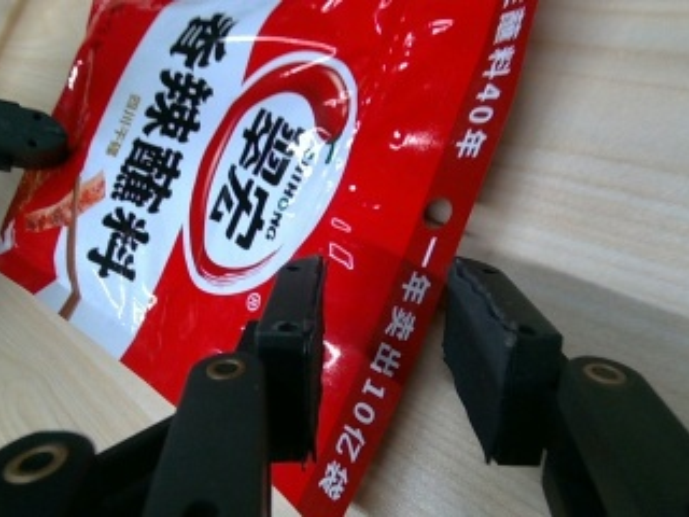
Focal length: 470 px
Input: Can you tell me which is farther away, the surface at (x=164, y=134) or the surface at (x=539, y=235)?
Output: The surface at (x=164, y=134)
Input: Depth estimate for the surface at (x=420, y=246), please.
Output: 11.4 cm
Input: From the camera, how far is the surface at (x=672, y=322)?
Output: 9.3 cm
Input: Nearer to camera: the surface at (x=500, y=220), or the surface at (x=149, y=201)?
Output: The surface at (x=500, y=220)
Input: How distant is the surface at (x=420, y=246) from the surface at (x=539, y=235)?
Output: 2.8 cm
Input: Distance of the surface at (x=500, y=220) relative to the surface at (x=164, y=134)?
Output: 13.0 cm
